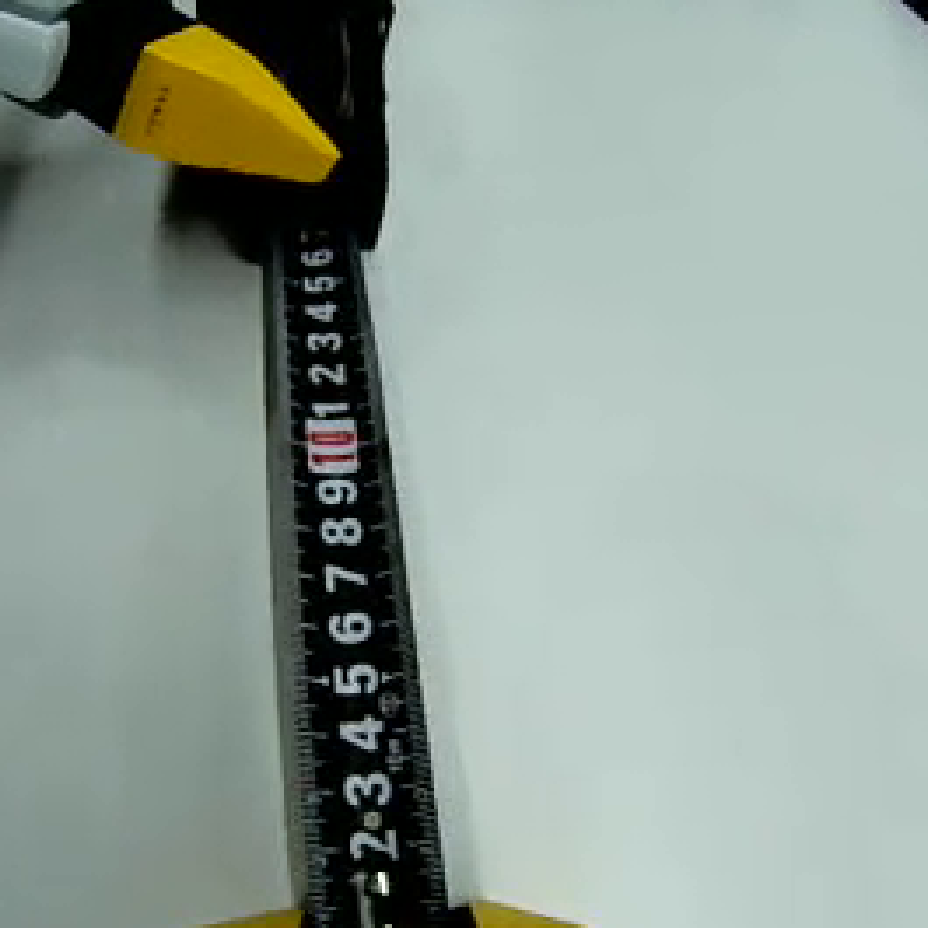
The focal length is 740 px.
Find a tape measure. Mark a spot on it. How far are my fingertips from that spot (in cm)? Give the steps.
Where the fingertips would meet: pixel (406, 877), depth ≈ 12.5 cm
Tape measure: pixel (372, 884), depth ≈ 10.7 cm
Ahead = object depth - fingertip depth = 10.7 - 12.5 = -1.8 cm
Right of the fingertips ≈ -0.6 cm
Down from the fingertips ≈ -0.8 cm
Distance = √(ahead² + right² + down²) = √((-1.8)² + (-0.6)² + (-0.8)²) = 2.1 cm
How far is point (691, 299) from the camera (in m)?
0.184
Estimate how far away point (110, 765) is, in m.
0.139
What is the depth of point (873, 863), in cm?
12.3
